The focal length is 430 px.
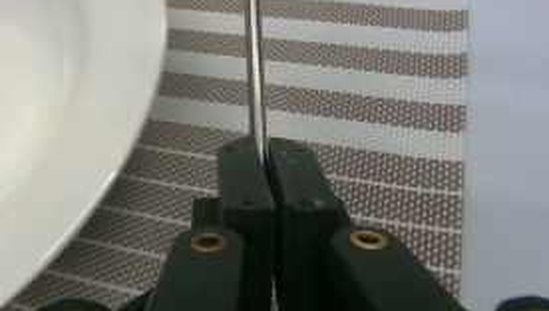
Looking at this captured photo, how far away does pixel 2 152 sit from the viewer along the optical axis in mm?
147

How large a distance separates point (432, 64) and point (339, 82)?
36 mm

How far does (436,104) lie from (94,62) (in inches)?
4.72

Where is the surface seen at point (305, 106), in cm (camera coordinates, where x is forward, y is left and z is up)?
(16.4, -1.1, 1.8)

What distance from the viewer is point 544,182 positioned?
14.8 cm

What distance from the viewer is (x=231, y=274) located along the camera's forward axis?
63mm

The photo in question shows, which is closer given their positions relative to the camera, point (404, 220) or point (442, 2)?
point (404, 220)

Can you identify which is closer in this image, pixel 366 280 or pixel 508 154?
pixel 366 280

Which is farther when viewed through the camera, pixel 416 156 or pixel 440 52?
pixel 440 52

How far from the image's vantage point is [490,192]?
0.147 metres

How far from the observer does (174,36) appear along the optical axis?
18.2 centimetres

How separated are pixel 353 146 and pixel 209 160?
51 millimetres

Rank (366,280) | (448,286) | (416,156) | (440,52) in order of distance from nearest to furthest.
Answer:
(366,280)
(448,286)
(416,156)
(440,52)

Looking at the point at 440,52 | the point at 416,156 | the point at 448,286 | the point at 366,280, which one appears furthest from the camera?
the point at 440,52

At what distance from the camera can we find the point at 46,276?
0.134 metres

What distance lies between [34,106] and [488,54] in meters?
0.172

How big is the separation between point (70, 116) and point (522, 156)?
14.9 cm

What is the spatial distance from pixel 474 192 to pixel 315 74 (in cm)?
7.0

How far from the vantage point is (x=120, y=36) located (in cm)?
14.0

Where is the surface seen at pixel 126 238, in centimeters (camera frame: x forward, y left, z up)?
(14.0, 5.0, -2.8)

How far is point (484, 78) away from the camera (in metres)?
0.168

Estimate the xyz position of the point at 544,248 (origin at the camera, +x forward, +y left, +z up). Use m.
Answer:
(0.138, -0.081, -0.028)

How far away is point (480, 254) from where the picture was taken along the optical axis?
0.137 metres
